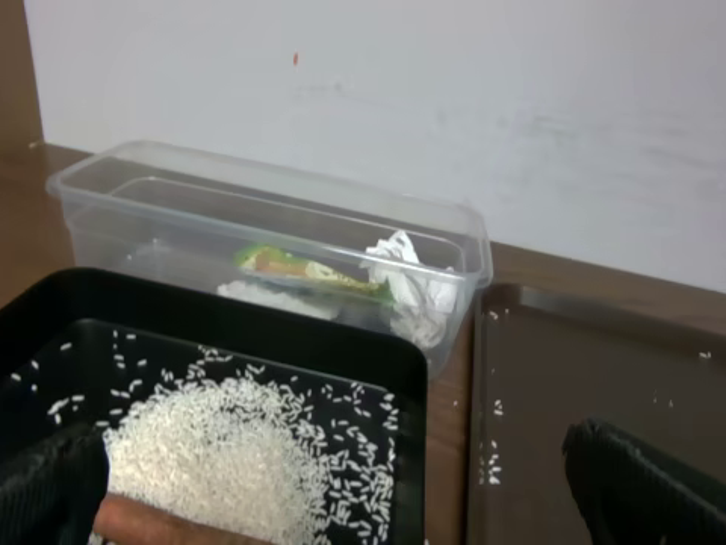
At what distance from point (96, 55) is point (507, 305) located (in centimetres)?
57.8

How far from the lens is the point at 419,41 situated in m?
0.53

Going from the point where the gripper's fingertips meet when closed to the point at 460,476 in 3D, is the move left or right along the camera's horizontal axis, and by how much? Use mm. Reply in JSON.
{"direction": "right", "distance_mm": 66}

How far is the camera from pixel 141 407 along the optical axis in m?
0.30

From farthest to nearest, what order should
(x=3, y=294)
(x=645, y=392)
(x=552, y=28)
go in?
(x=552, y=28) → (x=645, y=392) → (x=3, y=294)

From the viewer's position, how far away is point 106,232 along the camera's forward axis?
34.4cm

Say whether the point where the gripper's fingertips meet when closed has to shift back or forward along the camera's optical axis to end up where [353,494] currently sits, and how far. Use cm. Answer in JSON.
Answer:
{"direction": "forward", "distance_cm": 18.0}

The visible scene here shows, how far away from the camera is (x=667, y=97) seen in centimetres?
52.2

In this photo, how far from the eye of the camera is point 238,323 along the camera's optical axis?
35.0 cm

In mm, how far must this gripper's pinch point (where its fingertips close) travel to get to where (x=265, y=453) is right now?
211

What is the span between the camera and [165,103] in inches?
24.04

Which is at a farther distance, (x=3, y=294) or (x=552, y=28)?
(x=552, y=28)

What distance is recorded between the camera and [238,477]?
0.27 metres

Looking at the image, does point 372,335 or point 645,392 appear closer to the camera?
point 372,335

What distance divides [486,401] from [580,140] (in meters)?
0.34

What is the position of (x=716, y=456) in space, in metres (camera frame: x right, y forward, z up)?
(0.246, 0.355, -0.128)

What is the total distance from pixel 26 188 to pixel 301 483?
1.600 ft

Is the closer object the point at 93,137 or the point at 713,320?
the point at 713,320

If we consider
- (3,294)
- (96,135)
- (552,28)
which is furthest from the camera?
(96,135)

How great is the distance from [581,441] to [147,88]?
65.6 cm

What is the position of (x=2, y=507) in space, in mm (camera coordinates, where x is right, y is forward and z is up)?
(-50, 64, -32)

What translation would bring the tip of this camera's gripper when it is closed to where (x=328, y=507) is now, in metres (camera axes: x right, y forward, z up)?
(-0.012, 0.170, -0.094)

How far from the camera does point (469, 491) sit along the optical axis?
0.29 meters

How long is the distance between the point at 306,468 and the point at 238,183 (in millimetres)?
267

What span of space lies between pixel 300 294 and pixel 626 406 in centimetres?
26.3

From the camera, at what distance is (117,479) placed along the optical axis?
0.25 m

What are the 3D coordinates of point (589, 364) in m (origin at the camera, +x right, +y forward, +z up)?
(0.190, 0.425, -0.077)
